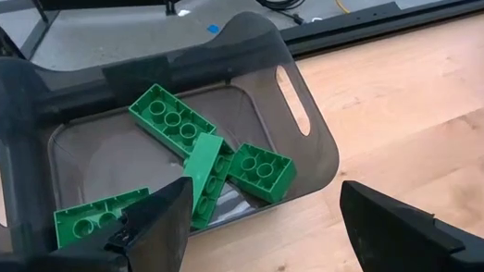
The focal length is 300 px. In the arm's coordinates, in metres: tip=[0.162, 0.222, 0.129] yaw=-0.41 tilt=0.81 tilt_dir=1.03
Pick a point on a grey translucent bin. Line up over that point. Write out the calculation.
Grey translucent bin: pixel (78, 155)
Spot straight below the gripper: (231, 247)
Gap right in the picture ≈ -0.127 m
Gap up in the picture ≈ 0.068 m
Picture right, in the arm's axes = (cos(yaw), sin(yaw)) = (cos(-0.41), sin(-0.41)) = (0.917, -0.399)
Picture up, in the arm's axes = (-sin(yaw), cos(yaw)) = (0.399, 0.917)
Move = gap right × picture right + gap up × picture up = -0.127 × (0.917, -0.399) + 0.068 × (0.399, 0.917) = (-0.089, 0.113) m
New position = tip + move = (0.162, 0.222) + (-0.089, 0.113) = (0.073, 0.335) m
Distance to move = √((-0.089)² + 0.113²) = 0.144 m
Lined up before moving (within 0.02 m)? 0.144 ≥ 0.02, so no
